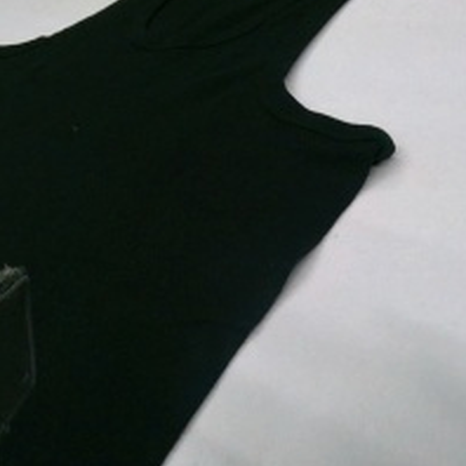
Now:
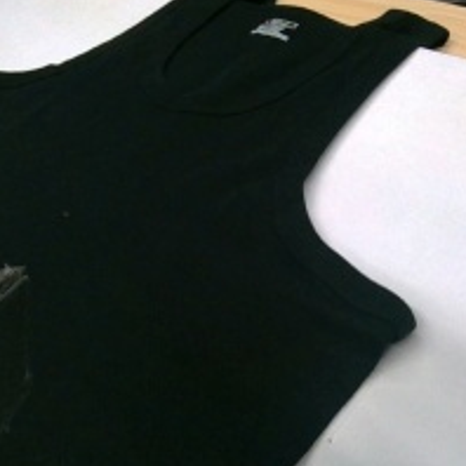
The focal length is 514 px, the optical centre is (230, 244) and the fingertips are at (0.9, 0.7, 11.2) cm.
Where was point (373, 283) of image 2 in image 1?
[353, 125]
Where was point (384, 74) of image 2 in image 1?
[340, 4]
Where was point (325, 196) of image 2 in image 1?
[304, 84]
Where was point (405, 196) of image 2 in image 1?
[372, 74]
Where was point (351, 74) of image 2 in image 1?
[312, 6]
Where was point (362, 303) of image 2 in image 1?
[344, 136]
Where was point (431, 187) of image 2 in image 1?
[392, 66]
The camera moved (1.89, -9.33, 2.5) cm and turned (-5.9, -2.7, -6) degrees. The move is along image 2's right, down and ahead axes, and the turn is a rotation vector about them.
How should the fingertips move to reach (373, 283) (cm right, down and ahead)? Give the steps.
Match in image 1: (353, 125)
Lens distortion: small
With the camera's turn undone = (353, 125) rotated by (5.9, 2.7, 6) degrees = (398, 81)
Parallax in y = 81 - 283 = -202 px
Pixels from centre = 81 - 244 = -163 px
Depth = (focal length * move down - pixels from centre * move ahead) / parallax = (514 * (-9.33) - (-163) * 2.5) / (-202) = (-4795.62 - (-407.5)) / (-202) = -4388.12 / (-202) = 21.7 cm
Right of the camera = (x - centre x) * depth / focal length = (373 - 230) * 21.7 / 514 = 6.0 cm
Down from the camera = (y - centre y) * depth / focal length = (283 - 244) * 21.7 / 514 = 1.6 cm
Offset = (right, down, depth) - fingertips = (6.0, 1.6, 21.7) - (0.9, 0.7, 11.2) = (5.1, 0.9, 10.5) cm
If I closed now, would that point be between the fingertips? no
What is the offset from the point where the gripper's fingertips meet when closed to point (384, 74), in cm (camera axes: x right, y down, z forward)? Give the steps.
Match in image 1: (340, 4)
Lens distortion: small
With the camera's turn undone = (340, 4) rotated by (5.9, 2.7, 6) degrees = (402, -52)
Parallax in y = -52 - 74 = -126 px
Pixels from centre = -52 - 244 = -296 px
Depth = (focal length * move down - pixels from centre * move ahead) / parallax = (514 * (-9.33) - (-296) * 2.5) / (-126) = (-4795.62 - (-740)) / (-126) = -4055.62 / (-126) = 32.2 cm
Right of the camera ≈ 9.8 cm
Down from the camera ≈ -10.8 cm
Offset = (right, down, depth) - fingertips = (9.8, -10.8, 32.2) - (0.9, 0.7, 11.2) = (8.9, -11.5, 21.0) cm
If I closed now, would that point be between the fingertips? no
